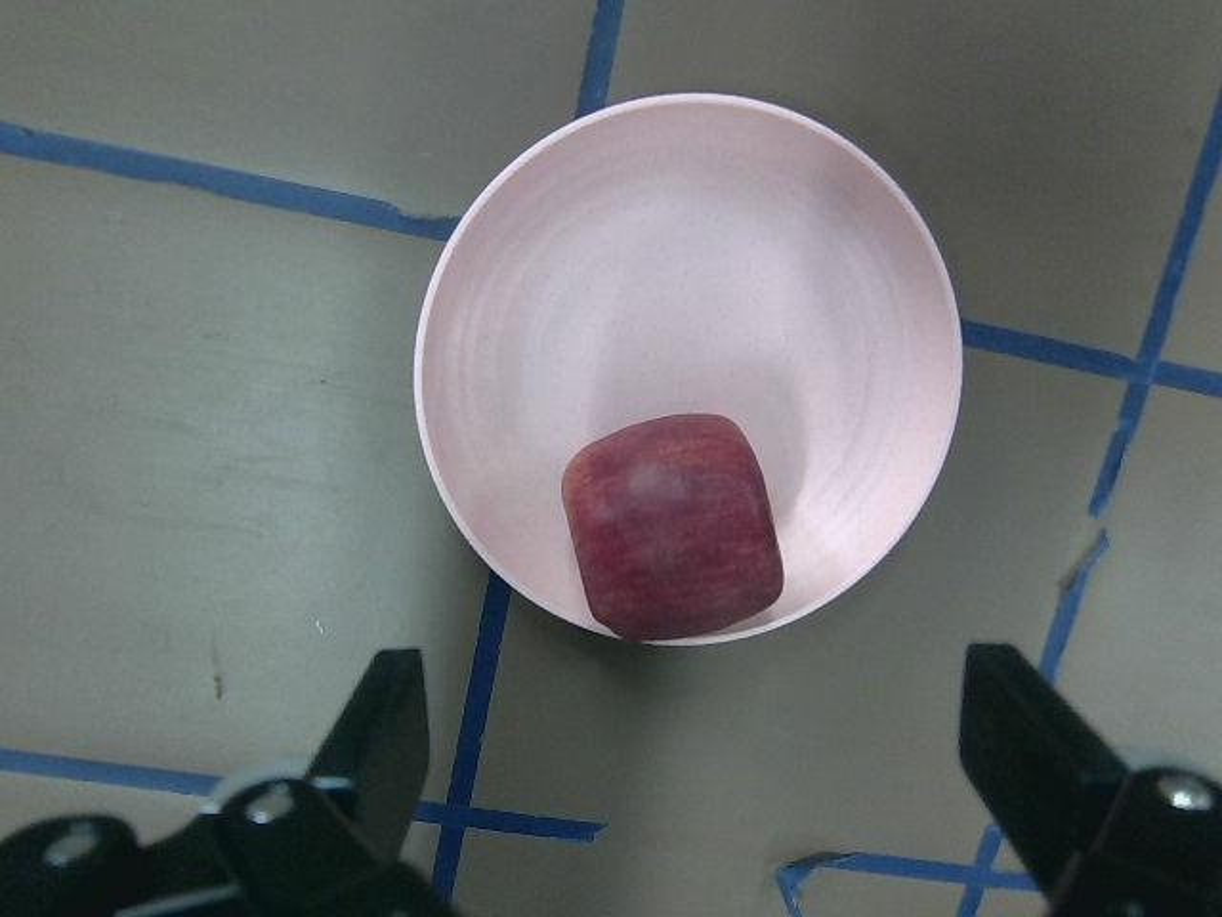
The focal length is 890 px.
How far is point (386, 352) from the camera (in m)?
0.335
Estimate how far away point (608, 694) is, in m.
0.376
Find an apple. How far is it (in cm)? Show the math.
Pixel: (669, 511)
Edge pixels: (647, 420), (697, 632)
Apparent size = sqrt((697 - 647)^2 + (632 - 420)^2) = 218 px
Real size ≈ 7.3 cm
Distance = focal length * real size / apparent size = 890 * 7.3 / 218 = 29.8 cm
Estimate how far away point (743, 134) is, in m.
0.311
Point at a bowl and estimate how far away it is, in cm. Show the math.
Pixel: (694, 249)
Edge pixels: (415, 368), (961, 368)
Apparent size = 961 - 415 = 546 px
Real size ≈ 19.7 cm
Distance = focal length * real size / apparent size = 890 * 19.7 / 546 = 32.1 cm
